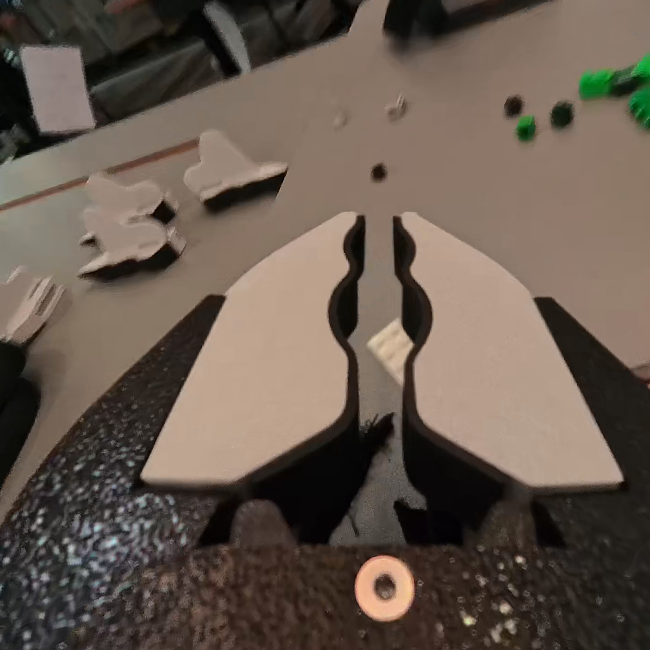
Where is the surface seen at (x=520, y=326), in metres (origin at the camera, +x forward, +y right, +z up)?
(0.086, 0.036, 0.000)

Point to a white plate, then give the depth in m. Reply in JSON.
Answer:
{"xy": [390, 346], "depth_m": 0.199}

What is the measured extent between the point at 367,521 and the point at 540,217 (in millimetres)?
145

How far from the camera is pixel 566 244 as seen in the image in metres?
0.191

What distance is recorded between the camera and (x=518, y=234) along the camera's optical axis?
0.679ft

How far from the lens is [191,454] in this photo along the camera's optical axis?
7.2 centimetres

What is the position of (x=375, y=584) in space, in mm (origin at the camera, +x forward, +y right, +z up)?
(56, 6, -27)

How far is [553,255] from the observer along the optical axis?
0.630 feet

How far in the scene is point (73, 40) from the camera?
441.2 cm

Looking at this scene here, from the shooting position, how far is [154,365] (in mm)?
86

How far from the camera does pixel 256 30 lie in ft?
10.973

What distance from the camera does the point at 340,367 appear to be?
0.082m
